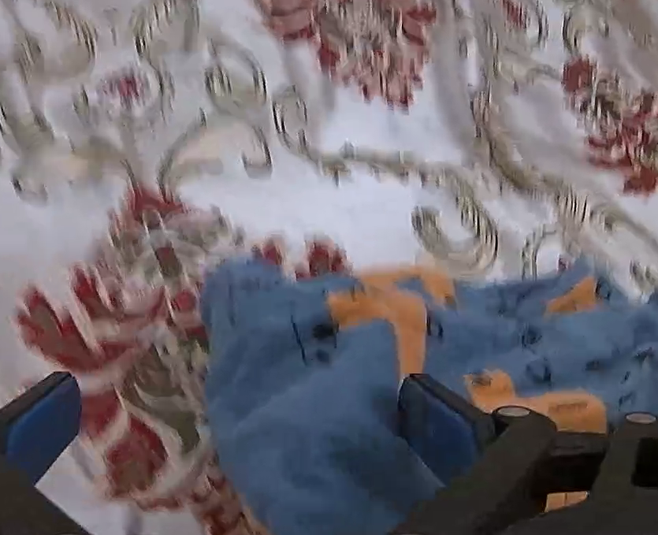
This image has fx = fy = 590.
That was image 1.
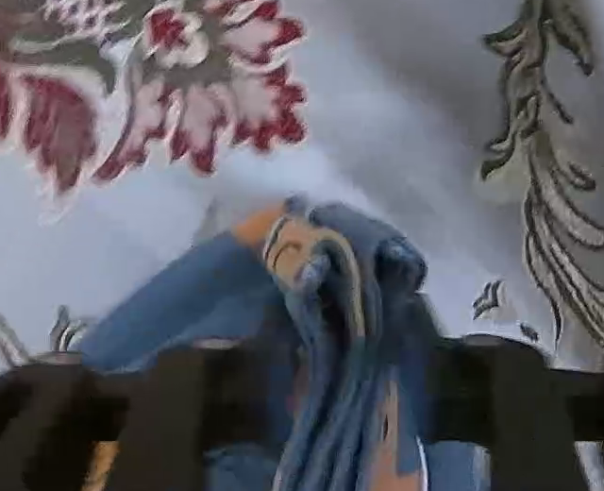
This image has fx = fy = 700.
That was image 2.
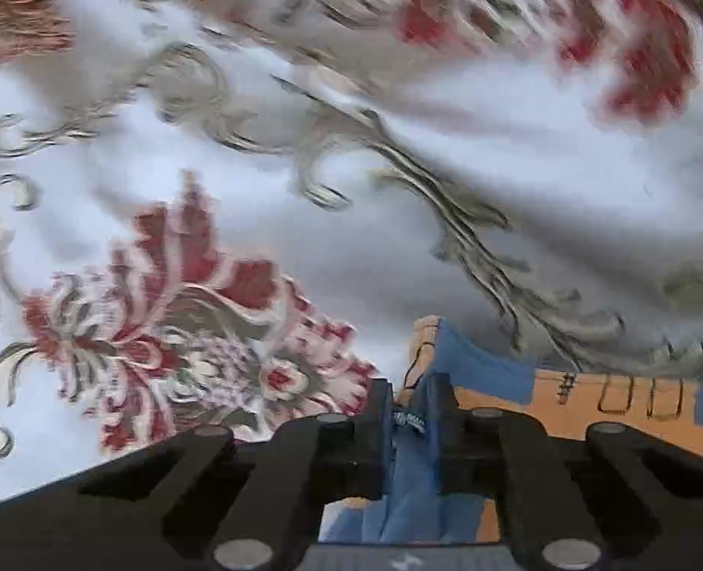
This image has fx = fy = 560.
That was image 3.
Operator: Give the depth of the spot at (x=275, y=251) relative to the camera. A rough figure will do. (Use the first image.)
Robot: 0.27 m
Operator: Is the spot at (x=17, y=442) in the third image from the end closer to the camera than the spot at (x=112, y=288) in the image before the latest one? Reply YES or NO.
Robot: YES
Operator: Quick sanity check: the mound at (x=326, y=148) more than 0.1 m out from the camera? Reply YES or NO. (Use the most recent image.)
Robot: YES
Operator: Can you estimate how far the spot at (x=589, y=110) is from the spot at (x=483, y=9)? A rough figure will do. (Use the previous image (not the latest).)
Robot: 0.03 m
